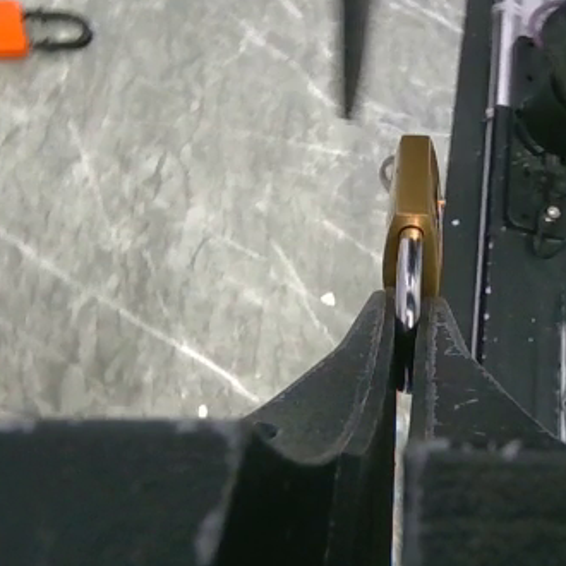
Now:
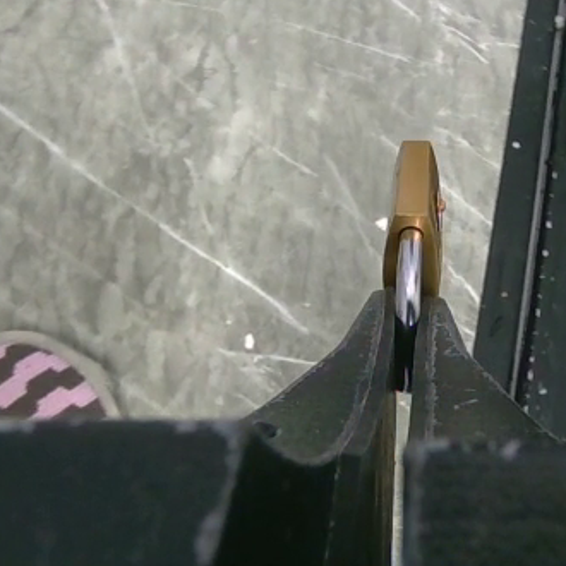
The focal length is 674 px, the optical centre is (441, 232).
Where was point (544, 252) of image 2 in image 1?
[486, 316]
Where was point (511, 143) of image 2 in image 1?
[450, 221]
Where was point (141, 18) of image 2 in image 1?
[106, 136]
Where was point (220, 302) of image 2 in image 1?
[175, 377]
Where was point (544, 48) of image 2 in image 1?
[478, 136]
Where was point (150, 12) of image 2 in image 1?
[113, 131]
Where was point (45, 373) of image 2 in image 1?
hidden
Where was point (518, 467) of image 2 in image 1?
on the gripper
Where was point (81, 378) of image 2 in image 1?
hidden
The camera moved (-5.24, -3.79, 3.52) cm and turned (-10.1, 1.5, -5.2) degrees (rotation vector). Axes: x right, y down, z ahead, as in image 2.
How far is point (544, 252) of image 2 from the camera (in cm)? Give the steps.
Match in image 1: (486, 316)
Lens distortion: small
Corrected for the turn = (486, 316) rotated by (10.1, -1.5, 5.2) degrees = (466, 200)
Shift in x = 466 - 544 = -78 px
Pixels from centre = 466 - 441 = 25 px
Depth = (focal length × move right - pixels from centre × move ahead) / shift = (674 × (-5.24) - 25 × 3.52) / (-78) = (-3531.76 - 88) / (-78) = -3619.76 / (-78) = 46.4 cm
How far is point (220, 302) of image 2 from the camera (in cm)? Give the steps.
Match in image 1: (175, 377)
Lens distortion: small
Corrected for the turn = (175, 377) rotated by (10.1, -1.5, 5.2) degrees = (153, 232)
Shift in y = 232 - 302 = -70 px
Pixels from centre = 232 - 232 = 0 px
Depth = (focal length × move down - pixels from centre × move ahead) / shift = (674 × (-3.79) - 0 × 3.52) / (-70) = (-2554.46 - 0) / (-70) = -2554.46 / (-70) = 36.5 cm
